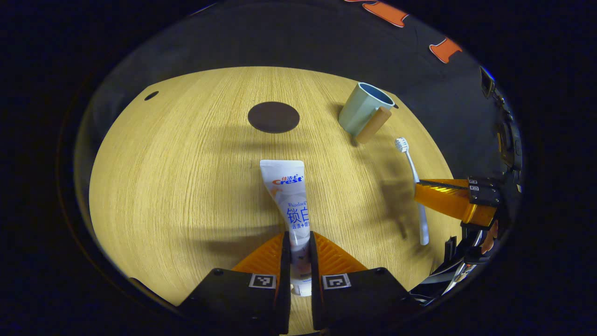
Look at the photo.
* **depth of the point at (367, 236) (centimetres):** 17.8
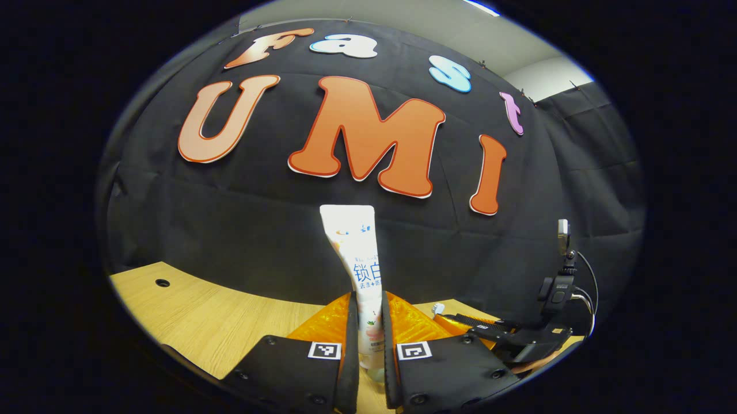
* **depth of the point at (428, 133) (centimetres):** 44.4
